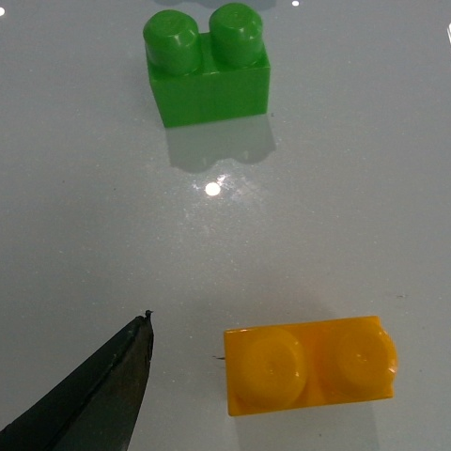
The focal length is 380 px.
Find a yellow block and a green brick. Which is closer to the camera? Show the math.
Yellow block: at (310, 365), depth ≈ 13.4 cm
Green brick: at (208, 66), depth ≈ 19.4 cm
Comparison: 13.4 < 19.4
Closer to the camera: yellow block
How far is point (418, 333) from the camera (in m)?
0.188
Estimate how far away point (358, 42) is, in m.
0.263
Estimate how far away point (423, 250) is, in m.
0.206
